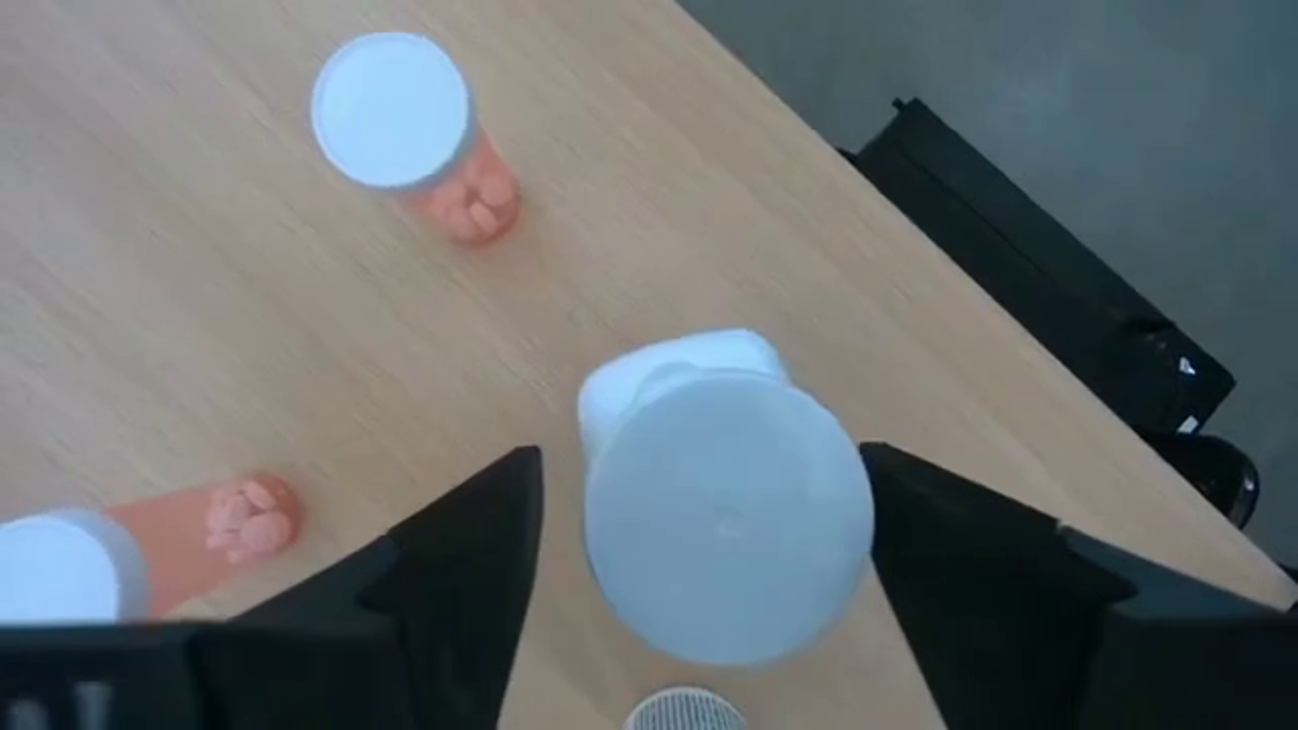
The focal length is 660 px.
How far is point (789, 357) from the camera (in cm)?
17.0
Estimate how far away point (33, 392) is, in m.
0.164
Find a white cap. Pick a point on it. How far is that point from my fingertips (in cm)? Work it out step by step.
Where the fingertips would meet: pixel (709, 475), depth ~ 10.9 cm
White cap: pixel (729, 516), depth ~ 8.6 cm
Forward = object depth - fingertip depth = 8.6 - 10.9 = -2.3 cm
Right of the fingertips ~ 0.0 cm
Down from the fingertips ~ 0.2 cm
Straight-line distance = sqrt(forward**2 + right**2 + down**2) = sqrt((-2.3)**2 + 0.0**2 + 0.2**2) = 2.3 cm
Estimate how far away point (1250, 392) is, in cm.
88.7
